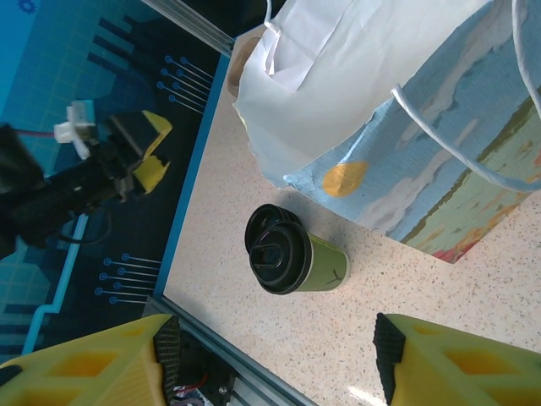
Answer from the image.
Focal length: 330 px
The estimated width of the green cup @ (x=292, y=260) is 7.6 cm.
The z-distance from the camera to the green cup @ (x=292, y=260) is 36.8 cm.
